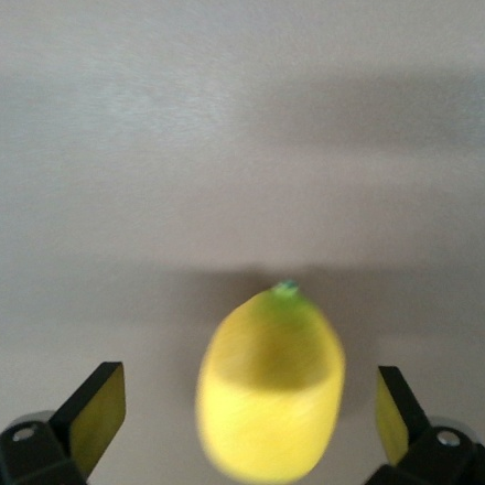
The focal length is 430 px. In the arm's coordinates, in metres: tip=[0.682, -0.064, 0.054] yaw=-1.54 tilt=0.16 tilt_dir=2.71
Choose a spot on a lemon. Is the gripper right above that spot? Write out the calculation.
Lemon: at (270, 387)
Spot straight below the gripper: (251, 386)
Gap right in the image ≈ 0.008 m
Gap up in the image ≈ 0.003 m
Image right, in the arm's axes = (cos(yaw), sin(yaw)) = (cos(-1.54), sin(-1.54)) = (0.031, -1.000)
Image up, in the arm's axes = (-sin(yaw), cos(yaw)) = (1.000, 0.031)
Move = gap right × image right + gap up × image up = 0.008 × (0.031, -1.000) + 0.003 × (1.000, 0.031) = (0.003, -0.008) m
New position = tip + move = (0.682, -0.064) + (0.003, -0.008) = (0.685, -0.072) m
Distance to move = √(0.003² + (-0.008)²) = 0.009 m
Lined up (within 0.02 m)? 0.009 < 0.02, so yes
